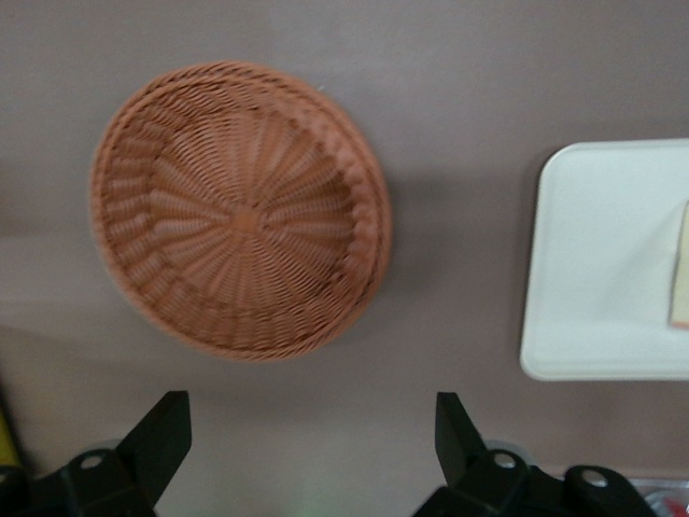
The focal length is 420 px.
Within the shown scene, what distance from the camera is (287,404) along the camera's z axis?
0.535 m

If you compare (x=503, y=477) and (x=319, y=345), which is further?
(x=319, y=345)

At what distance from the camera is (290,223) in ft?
1.439

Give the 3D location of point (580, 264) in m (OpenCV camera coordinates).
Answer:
(0.250, 0.000, 0.444)

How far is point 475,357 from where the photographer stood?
1.619ft

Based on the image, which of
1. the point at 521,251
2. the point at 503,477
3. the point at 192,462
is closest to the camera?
the point at 503,477

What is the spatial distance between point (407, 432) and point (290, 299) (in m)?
0.238

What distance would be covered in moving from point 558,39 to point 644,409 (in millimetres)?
436

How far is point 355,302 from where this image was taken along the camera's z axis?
415 mm

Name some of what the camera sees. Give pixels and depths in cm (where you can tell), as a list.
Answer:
- basket (243,209): 43.9 cm
- tray (603,259): 44.1 cm
- sandwich (682,265)

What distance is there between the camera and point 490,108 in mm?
399

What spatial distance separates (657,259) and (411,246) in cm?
25.8

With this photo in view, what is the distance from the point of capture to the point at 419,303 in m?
0.474

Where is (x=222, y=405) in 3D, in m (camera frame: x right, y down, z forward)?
(-0.163, 0.184, 0.542)

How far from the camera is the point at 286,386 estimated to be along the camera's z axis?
52.5 centimetres

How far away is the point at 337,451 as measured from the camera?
55.7cm

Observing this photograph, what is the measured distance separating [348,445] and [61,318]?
0.396m
